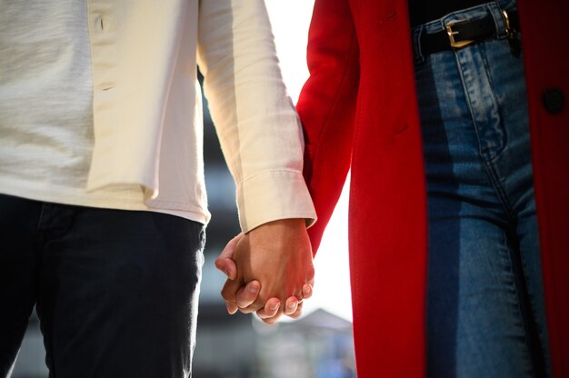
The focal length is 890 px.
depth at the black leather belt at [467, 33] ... 1.3 m.
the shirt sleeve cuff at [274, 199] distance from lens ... 1.4 m.
